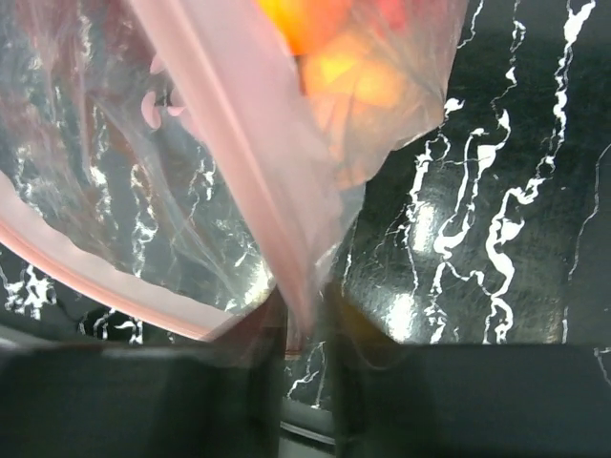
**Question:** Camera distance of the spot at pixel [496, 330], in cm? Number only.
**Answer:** 30.7

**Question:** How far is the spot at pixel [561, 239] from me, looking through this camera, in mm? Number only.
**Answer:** 288

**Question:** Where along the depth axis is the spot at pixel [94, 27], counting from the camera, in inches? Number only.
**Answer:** 14.3

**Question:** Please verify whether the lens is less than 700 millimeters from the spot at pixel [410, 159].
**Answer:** Yes.

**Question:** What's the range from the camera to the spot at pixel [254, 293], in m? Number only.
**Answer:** 0.354

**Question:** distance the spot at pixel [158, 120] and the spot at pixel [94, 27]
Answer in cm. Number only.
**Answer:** 11.5

